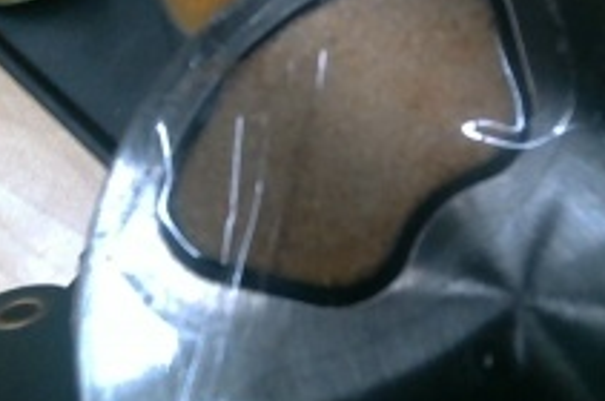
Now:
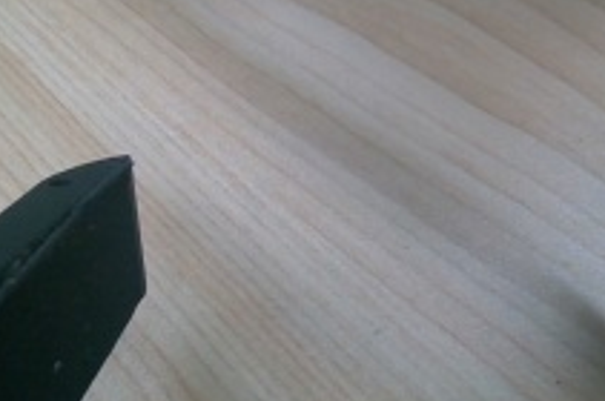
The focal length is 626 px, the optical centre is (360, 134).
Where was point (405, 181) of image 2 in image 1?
out of view
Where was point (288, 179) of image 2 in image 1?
out of view
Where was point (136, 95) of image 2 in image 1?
out of view
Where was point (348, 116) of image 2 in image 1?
out of view
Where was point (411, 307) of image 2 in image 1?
out of view
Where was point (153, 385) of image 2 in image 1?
out of view
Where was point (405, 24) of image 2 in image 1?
out of view
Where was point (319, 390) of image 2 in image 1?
out of view
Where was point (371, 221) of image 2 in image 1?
out of view
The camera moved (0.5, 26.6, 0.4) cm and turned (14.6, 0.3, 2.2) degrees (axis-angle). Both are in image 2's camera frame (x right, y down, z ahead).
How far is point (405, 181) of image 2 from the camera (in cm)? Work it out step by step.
Match in image 1: out of view, so can't triangulate
Depth ≈ 11.8 cm
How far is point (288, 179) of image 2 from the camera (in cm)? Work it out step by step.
Match in image 1: out of view, so can't triangulate
Depth ≈ 11.7 cm
